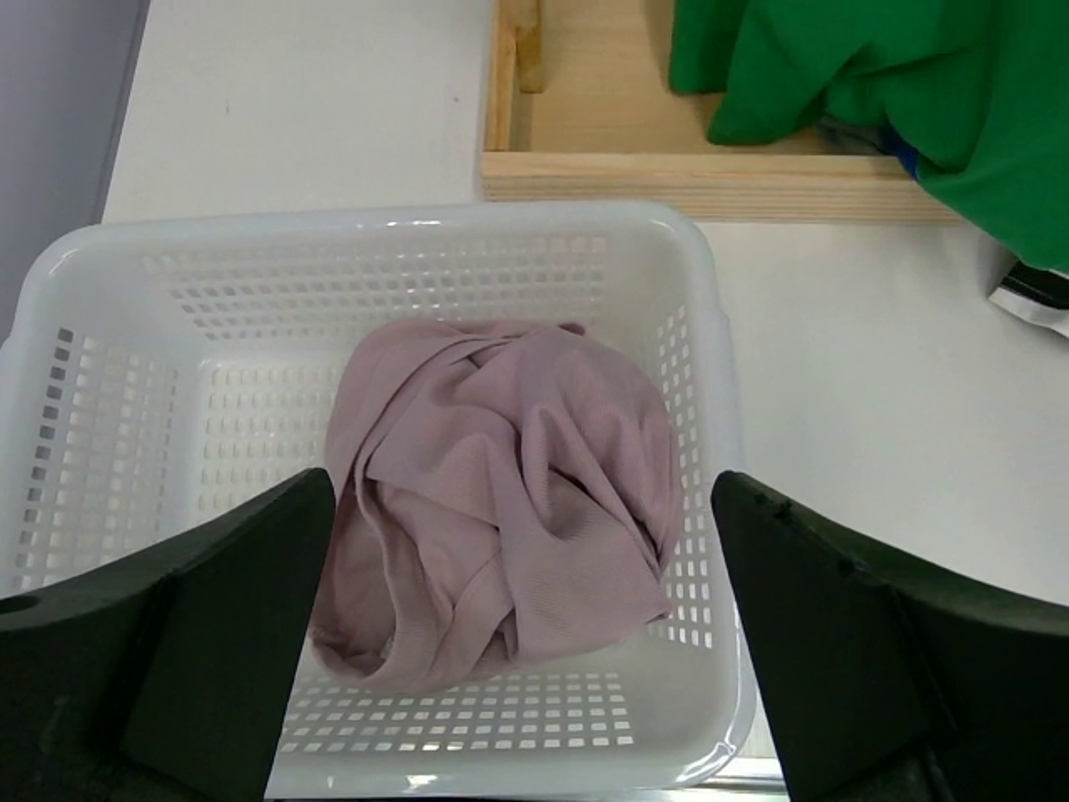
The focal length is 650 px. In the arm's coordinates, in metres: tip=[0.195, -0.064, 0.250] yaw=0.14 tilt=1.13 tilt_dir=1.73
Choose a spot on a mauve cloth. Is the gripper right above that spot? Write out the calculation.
Mauve cloth: at (503, 463)
Spot straight below the gripper: (544, 534)
Gap right in the picture ≈ -0.018 m
Gap up in the picture ≈ 0.031 m
Picture right, in the arm's axes = (cos(yaw), sin(yaw)) = (cos(0.14), sin(0.14)) = (0.990, 0.140)
Picture up, in the arm's axes = (-sin(yaw), cos(yaw)) = (-0.140, 0.990)
Move = gap right · picture right + gap up · picture up = -0.018 · (0.990, 0.140) + 0.031 · (-0.140, 0.990) = (-0.022, 0.028) m
Goal = tip + move = (0.195, -0.064) + (-0.022, 0.028) = (0.173, -0.036) m
Distance to move = √((-0.022)² + 0.028²) = 0.036 m
Lined up (within 0.02 m)? 0.036 ≥ 0.02, so no
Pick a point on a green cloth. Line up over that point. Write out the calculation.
Green cloth: at (966, 76)
Spot straight below the gripper: (544, 534)
Gap right in the picture ≈ 0.200 m
Gap up in the picture ≈ 0.214 m
Picture right, in the arm's axes = (cos(yaw), sin(yaw)) = (cos(0.14), sin(0.14)) = (0.990, 0.140)
Picture up, in the arm's axes = (-sin(yaw), cos(yaw)) = (-0.140, 0.990)
Move = gap right · picture right + gap up · picture up = 0.200 · (0.990, 0.140) + 0.214 · (-0.140, 0.990) = (0.168, 0.240) m
Goal = tip + move = (0.195, -0.064) + (0.168, 0.240) = (0.363, 0.176) m
Distance to move = √(0.168² + 0.240²) = 0.293 m
Lined up before the move (within 0.02 m)? 0.293 ≥ 0.02, so no
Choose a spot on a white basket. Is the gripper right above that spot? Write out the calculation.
White basket: at (176, 355)
Spot straight below the gripper: (544, 534)
Gap right in the picture ≈ -0.230 m
Gap up in the picture ≈ 0.113 m
Picture right, in the arm's axes = (cos(yaw), sin(yaw)) = (cos(0.14), sin(0.14)) = (0.990, 0.140)
Picture up, in the arm's axes = (-sin(yaw), cos(yaw)) = (-0.140, 0.990)
Move = gap right · picture right + gap up · picture up = -0.230 · (0.990, 0.140) + 0.113 · (-0.140, 0.990) = (-0.244, 0.080) m
Goal = tip + move = (0.195, -0.064) + (-0.244, 0.080) = (-0.049, 0.016) m
Distance to move = √((-0.244)² + 0.080²) = 0.257 m
Lined up (within 0.02 m)? 0.257 ≥ 0.02, so no
